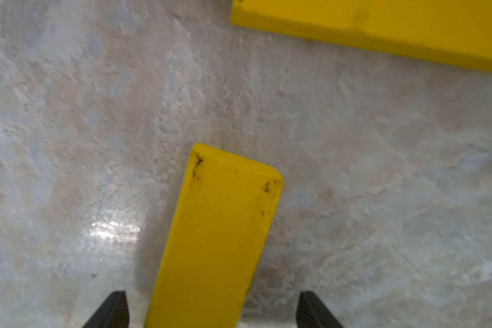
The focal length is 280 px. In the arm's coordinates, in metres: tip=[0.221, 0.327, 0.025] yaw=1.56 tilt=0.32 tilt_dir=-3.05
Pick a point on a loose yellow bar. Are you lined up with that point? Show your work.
Loose yellow bar: pixel (213, 243)
Going straight down, the gripper lands at: (217, 306)
Gap right in the image ≈ -0.001 m
Gap up in the image ≈ 0.024 m
Image right, in the arm's axes = (cos(yaw), sin(yaw)) = (cos(1.56), sin(1.56)) = (0.011, 1.000)
Image up, in the arm's axes = (-sin(yaw), cos(yaw)) = (-1.000, 0.011)
Move = gap right · image right + gap up · image up = -0.001 · (0.011, 1.000) + 0.024 · (-1.000, 0.011) = (-0.024, -0.001) m
New position = tip + move = (0.221, 0.327) + (-0.024, -0.001) = (0.197, 0.326) m
Length of the move = √((-0.024)² + (-0.001)²) = 0.024 m
Lined up (within 0.02 m)? 0.024 ≥ 0.02, so no
